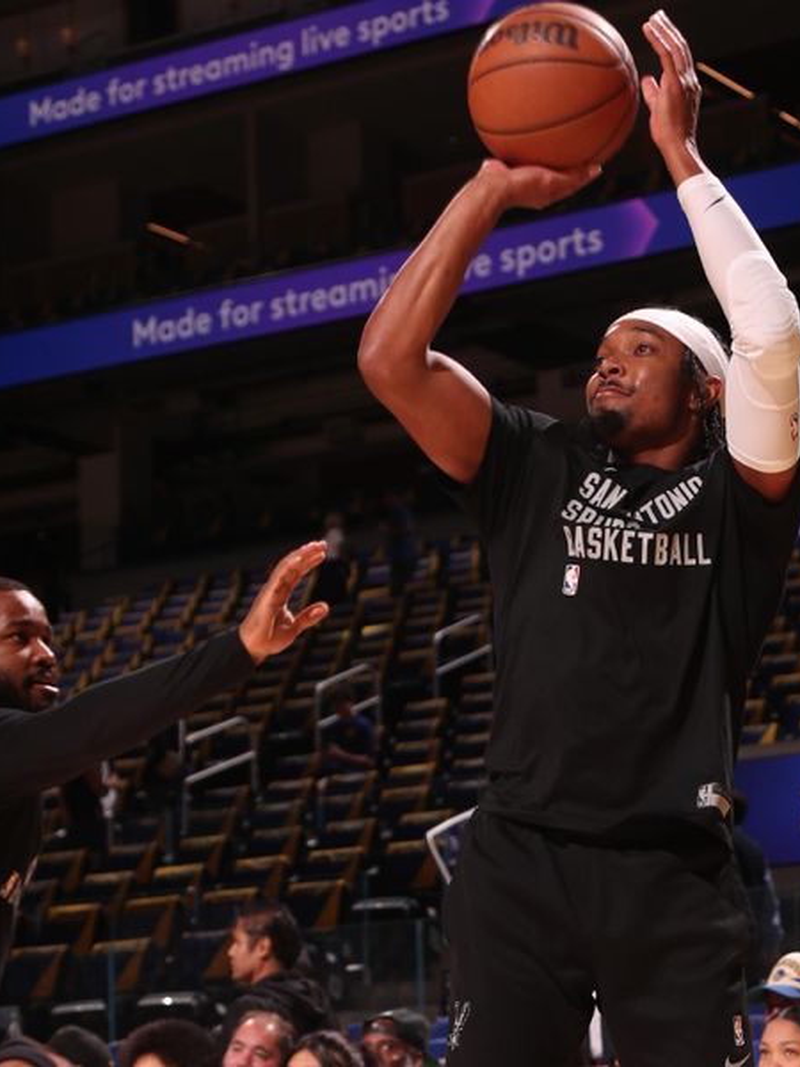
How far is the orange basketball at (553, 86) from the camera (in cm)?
360.9
